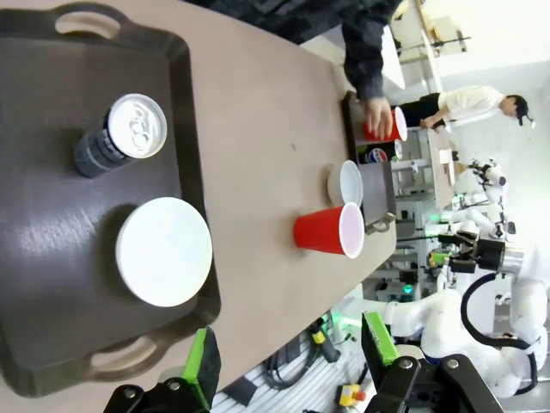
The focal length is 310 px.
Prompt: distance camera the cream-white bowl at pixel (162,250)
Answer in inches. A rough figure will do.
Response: roughly 13 in

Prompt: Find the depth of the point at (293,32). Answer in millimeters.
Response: roughly 602 mm

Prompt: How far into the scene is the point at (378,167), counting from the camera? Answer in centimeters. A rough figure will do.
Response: roughly 94 cm

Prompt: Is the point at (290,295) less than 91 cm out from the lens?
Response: yes

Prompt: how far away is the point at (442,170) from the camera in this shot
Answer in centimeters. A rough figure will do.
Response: roughly 199 cm

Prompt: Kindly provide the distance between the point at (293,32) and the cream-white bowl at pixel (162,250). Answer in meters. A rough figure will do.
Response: roughly 0.54 m

